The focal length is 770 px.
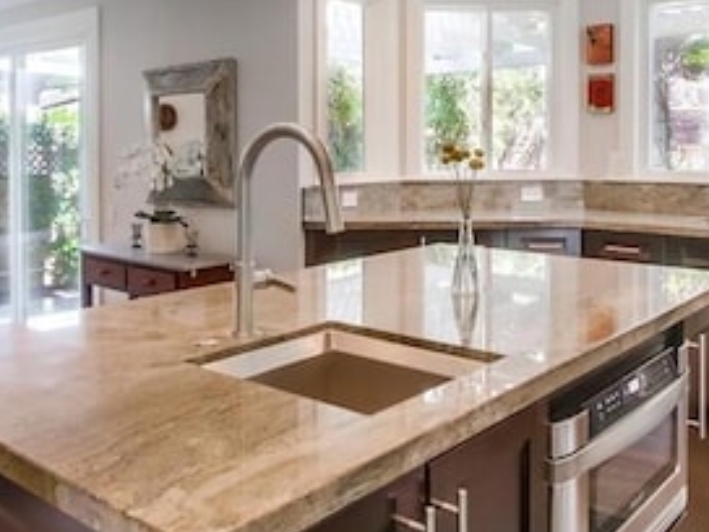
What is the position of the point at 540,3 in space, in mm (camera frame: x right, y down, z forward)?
(1150, -1647, 4742)

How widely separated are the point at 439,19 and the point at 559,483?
3687mm

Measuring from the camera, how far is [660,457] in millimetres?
2032

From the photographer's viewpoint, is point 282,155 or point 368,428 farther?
point 282,155

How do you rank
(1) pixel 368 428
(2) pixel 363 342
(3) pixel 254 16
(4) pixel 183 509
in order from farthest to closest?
(3) pixel 254 16, (2) pixel 363 342, (1) pixel 368 428, (4) pixel 183 509

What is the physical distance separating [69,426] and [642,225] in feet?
11.7

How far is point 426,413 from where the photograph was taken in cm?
122

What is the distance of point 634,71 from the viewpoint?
15.2 feet

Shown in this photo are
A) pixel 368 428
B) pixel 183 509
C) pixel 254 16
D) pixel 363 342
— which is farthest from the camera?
pixel 254 16

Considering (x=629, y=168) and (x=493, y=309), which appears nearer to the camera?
(x=493, y=309)

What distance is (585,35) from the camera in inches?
187

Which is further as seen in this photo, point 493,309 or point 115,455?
point 493,309

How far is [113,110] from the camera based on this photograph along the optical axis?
188 inches

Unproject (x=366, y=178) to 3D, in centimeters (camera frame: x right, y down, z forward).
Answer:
(6, -52, 444)

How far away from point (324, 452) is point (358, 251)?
316 centimetres

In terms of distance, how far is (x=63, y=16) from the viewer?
16.3ft

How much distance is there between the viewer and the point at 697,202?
14.9 feet

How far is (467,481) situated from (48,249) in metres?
4.97

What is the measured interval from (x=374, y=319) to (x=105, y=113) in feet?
11.9

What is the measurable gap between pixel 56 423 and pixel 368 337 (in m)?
0.78

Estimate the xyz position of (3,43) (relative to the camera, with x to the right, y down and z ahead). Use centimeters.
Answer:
(-270, -171, 550)

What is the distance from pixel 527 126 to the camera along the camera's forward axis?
4.85m

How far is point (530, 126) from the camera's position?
484cm
